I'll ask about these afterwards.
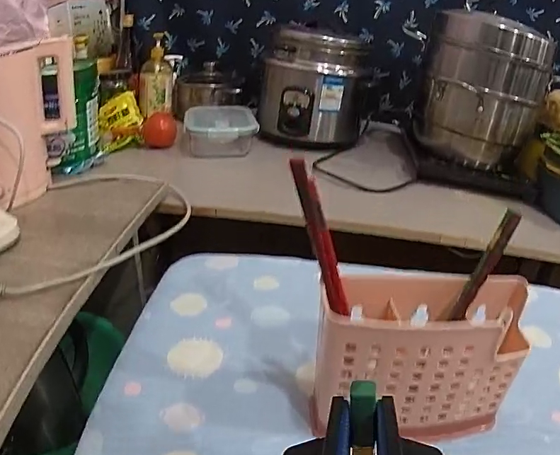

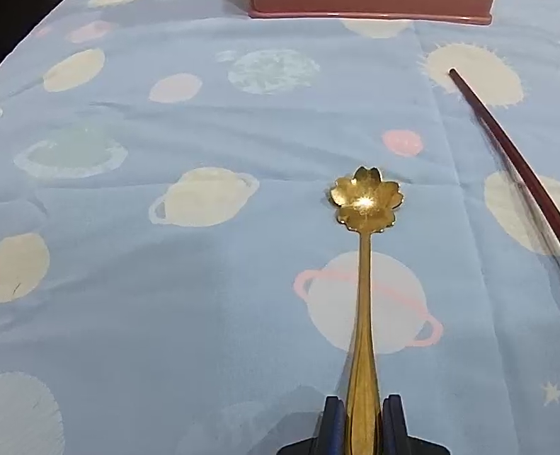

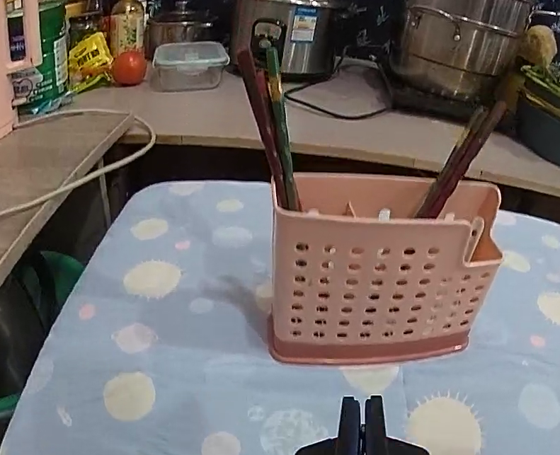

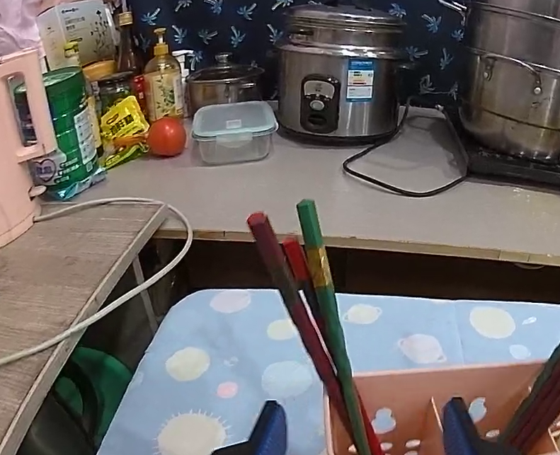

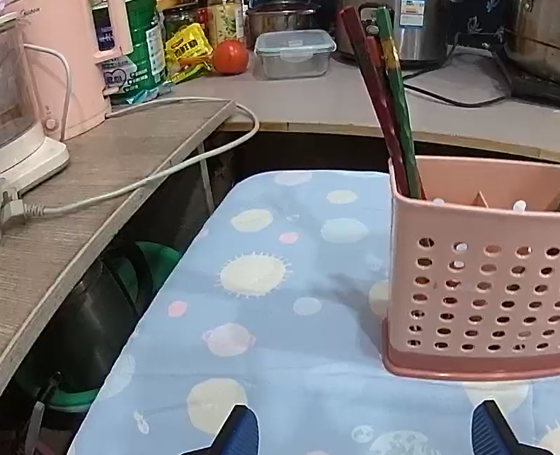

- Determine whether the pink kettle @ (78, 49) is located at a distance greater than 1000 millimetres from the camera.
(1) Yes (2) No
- 2
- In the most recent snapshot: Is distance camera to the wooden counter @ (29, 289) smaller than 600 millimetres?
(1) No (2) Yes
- 2
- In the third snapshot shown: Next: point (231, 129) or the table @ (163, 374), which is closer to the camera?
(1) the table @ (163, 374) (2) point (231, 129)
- 1
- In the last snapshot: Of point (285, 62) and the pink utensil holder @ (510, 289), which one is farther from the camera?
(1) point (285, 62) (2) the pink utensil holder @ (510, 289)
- 1
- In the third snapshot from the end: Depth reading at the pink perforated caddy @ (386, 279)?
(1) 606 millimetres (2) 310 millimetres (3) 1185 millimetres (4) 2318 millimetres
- 2
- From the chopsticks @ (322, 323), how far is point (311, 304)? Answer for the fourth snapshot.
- 10 millimetres
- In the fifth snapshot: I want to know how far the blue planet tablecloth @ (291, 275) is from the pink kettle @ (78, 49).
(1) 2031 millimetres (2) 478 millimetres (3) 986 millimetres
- 2
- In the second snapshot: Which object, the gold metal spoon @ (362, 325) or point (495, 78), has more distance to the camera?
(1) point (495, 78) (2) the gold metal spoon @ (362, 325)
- 1
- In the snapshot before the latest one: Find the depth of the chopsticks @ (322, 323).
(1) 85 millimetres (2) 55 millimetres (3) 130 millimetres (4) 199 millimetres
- 4
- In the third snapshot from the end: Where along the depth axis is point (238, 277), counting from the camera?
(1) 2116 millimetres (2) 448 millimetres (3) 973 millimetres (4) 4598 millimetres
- 2
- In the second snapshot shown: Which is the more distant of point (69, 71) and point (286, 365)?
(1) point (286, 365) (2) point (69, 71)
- 2
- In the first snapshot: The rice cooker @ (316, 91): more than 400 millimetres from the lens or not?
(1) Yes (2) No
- 1
